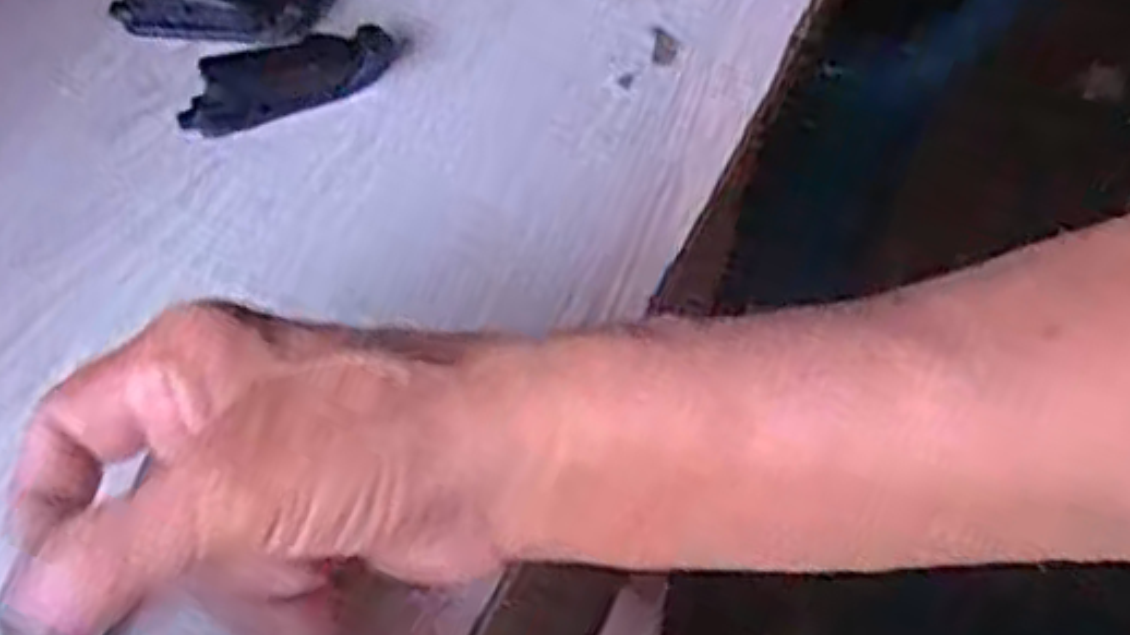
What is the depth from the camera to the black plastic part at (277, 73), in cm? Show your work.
Edges: (190, 101), (402, 53)
True size parallel to the image plane ≈ 7.5 cm
Apparent size = √((402 − 190)² + (101 − 53)²) = 217 px
Focal length ≈ 1340 px
Distance = focal length × true size ÷ apparent size = 1340 × 7.5 ÷ 217 = 46.3 cm
